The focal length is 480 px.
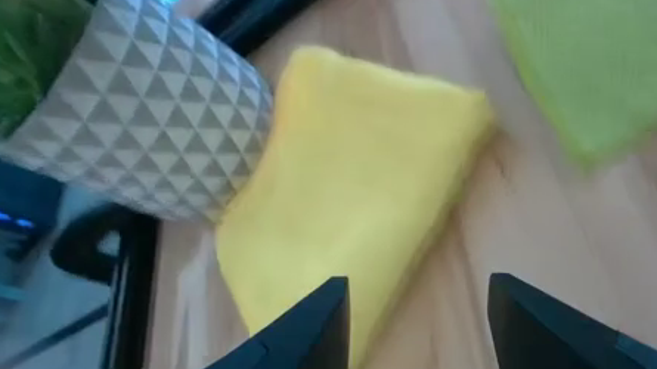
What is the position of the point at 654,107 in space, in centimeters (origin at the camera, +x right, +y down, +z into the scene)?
(12.3, -2.9, 17.0)

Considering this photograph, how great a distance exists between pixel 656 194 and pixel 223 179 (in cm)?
24.8

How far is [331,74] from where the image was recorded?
0.266m

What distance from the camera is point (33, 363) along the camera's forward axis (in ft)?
8.213

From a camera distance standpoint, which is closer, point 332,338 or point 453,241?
point 332,338

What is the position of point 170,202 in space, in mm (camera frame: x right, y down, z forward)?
(-103, 13, 325)

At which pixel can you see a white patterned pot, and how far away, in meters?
[132, 105], 0.274 meters

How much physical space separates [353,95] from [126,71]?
0.400ft

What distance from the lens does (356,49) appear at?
0.313 metres

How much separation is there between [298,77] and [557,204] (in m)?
0.168

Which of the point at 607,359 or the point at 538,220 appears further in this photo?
the point at 538,220

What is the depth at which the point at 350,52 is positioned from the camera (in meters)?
0.316

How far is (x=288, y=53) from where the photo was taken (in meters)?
0.365

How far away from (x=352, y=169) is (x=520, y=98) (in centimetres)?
8.7

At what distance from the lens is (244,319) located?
25.5 cm

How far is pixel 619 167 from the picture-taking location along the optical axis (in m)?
0.172

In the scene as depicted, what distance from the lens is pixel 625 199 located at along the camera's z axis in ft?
0.546

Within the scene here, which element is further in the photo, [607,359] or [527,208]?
[527,208]
